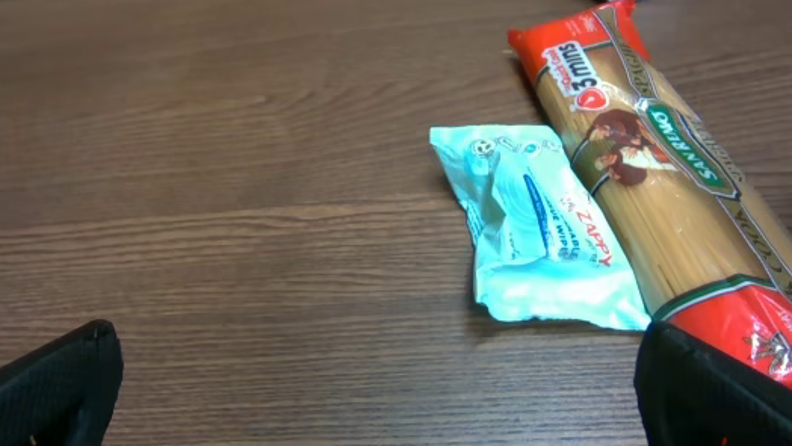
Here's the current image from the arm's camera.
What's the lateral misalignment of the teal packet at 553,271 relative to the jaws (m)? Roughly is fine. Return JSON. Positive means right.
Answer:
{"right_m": 0.09}
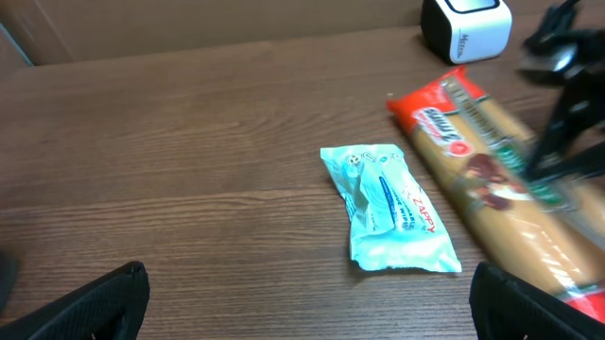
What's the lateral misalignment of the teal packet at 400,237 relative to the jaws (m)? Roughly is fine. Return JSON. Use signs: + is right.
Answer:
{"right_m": 0.07}
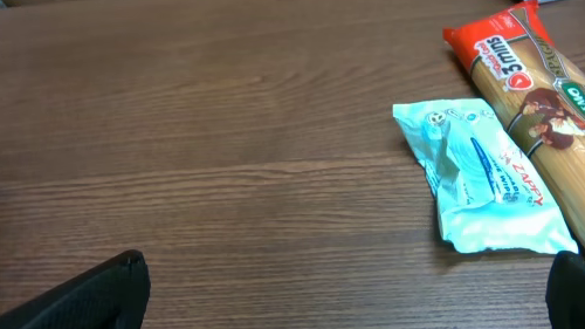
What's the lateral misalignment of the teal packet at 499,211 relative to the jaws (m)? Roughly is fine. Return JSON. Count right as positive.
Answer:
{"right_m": 0.10}
